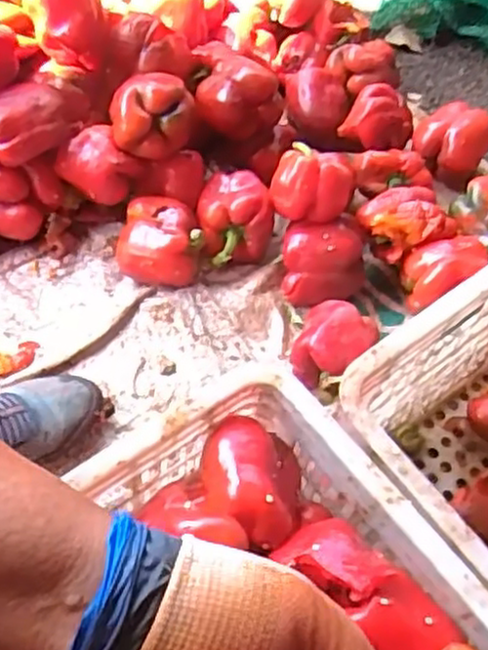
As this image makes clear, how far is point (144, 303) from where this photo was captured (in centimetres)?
87.8

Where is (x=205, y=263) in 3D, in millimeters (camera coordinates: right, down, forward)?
(-49, -77, 892)

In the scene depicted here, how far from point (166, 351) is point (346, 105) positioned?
427mm

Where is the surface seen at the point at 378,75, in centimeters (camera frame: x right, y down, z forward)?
(18.2, -34.4, 100.2)

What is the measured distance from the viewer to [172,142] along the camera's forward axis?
2.823 ft

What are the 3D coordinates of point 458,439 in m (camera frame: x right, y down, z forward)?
(0.231, 0.123, 0.823)

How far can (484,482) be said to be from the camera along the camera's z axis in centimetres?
78.9

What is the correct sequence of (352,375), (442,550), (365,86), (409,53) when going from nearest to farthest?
(442,550), (352,375), (365,86), (409,53)

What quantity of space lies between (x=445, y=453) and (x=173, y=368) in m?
0.315

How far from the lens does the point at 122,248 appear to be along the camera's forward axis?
0.870 metres

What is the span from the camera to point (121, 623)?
0.269m

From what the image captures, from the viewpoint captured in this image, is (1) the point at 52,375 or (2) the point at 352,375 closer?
(2) the point at 352,375

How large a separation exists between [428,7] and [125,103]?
1.938ft

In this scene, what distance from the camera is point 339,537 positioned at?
501 millimetres

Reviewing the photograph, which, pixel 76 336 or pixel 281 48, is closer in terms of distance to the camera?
pixel 76 336

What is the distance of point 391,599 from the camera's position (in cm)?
46.8

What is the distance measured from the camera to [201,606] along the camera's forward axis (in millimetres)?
276

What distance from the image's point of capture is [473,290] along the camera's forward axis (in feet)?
1.924

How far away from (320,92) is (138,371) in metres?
0.464

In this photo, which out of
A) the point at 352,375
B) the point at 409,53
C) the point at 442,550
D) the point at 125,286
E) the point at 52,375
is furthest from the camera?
the point at 409,53

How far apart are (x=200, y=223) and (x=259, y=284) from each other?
10.3cm

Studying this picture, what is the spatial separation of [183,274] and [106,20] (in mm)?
330

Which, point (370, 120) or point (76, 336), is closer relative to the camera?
point (76, 336)
